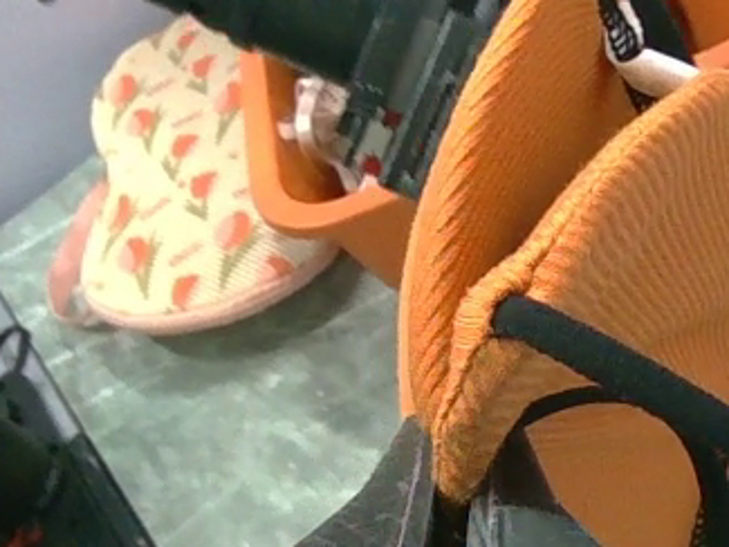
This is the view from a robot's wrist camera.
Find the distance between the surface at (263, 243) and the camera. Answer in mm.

About 574 millimeters from the camera.

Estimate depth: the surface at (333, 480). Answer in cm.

Estimated at 50.8 centimeters.

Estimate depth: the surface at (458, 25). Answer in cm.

The surface at (458, 25) sits about 25.3 centimeters away.

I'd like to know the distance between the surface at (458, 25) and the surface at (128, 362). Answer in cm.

It comes to 43.3 centimeters.

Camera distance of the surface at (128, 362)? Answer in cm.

That's 63.4 centimeters.

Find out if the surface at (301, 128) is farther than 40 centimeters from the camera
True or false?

True

